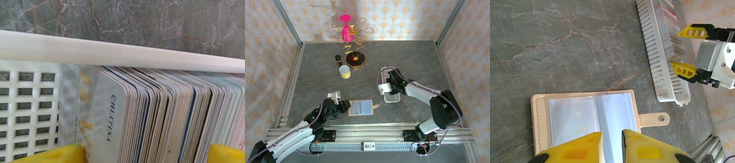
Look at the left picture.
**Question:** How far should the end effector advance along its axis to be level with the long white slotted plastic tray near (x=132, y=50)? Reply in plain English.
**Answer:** I'd say 0.006 meters.

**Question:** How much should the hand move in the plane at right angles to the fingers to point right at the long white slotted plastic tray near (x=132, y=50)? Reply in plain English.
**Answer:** Just 0.005 meters left and 0.046 meters up.

